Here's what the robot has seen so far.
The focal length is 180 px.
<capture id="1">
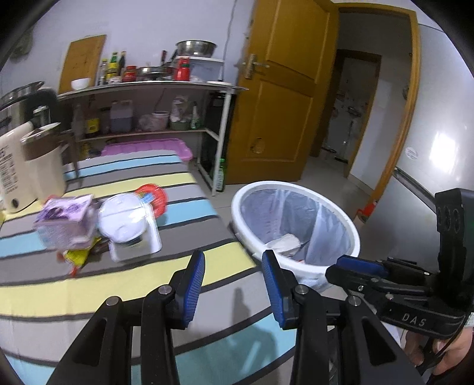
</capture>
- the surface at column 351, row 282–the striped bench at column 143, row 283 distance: 197 mm
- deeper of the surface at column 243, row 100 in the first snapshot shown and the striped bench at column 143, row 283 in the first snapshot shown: The surface at column 243, row 100 in the first snapshot shown
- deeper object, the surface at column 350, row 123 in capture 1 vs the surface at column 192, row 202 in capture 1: The surface at column 350, row 123 in capture 1
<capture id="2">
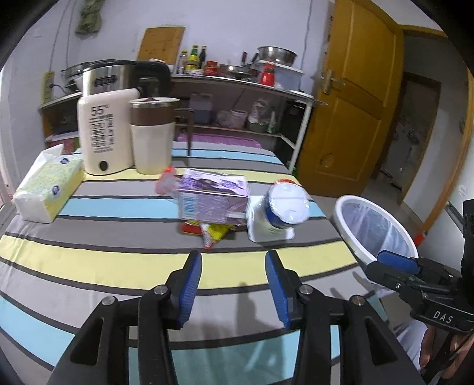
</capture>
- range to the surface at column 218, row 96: 1157 mm
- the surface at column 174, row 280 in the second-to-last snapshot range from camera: 86 mm
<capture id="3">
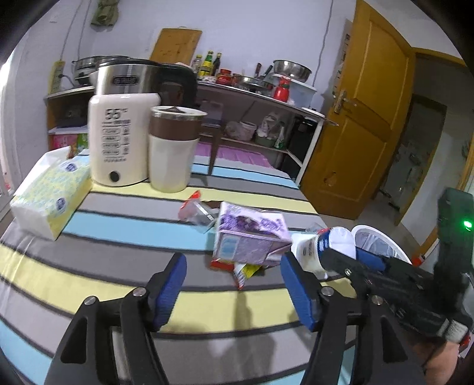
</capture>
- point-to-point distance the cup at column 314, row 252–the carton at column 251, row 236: 73 mm
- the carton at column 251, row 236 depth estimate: 159 mm
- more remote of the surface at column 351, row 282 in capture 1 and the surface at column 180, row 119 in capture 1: The surface at column 180, row 119 in capture 1
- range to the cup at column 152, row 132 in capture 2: 261 mm
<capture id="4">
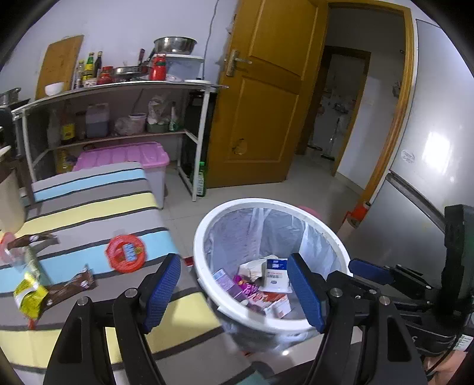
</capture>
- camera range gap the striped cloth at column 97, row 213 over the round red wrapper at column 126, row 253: 65 mm
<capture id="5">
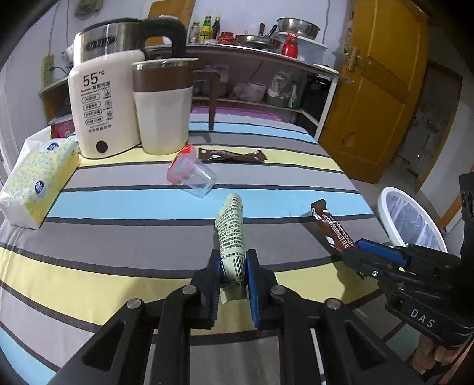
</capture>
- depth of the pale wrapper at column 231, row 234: 118 mm
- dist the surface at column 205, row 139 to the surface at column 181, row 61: 142 mm
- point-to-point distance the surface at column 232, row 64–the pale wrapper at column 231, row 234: 1276 mm
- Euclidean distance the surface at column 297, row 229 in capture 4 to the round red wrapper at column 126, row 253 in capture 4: 296 mm
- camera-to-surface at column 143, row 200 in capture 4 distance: 281 mm
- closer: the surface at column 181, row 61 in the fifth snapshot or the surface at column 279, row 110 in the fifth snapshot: The surface at column 181, row 61 in the fifth snapshot
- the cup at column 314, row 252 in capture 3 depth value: 174 mm
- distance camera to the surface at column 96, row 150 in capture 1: 949 mm
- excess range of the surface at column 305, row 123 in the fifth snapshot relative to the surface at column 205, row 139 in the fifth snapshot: 809 mm
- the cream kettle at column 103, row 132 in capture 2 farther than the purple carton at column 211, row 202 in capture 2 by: 68 mm
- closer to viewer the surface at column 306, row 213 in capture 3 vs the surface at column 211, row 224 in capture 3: The surface at column 211, row 224 in capture 3
